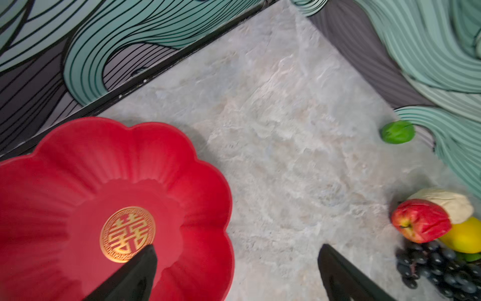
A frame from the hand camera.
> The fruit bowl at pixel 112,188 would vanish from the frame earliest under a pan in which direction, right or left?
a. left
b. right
b
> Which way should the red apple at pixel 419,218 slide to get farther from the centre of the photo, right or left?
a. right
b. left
a
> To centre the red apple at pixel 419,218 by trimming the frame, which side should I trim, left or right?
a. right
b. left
b
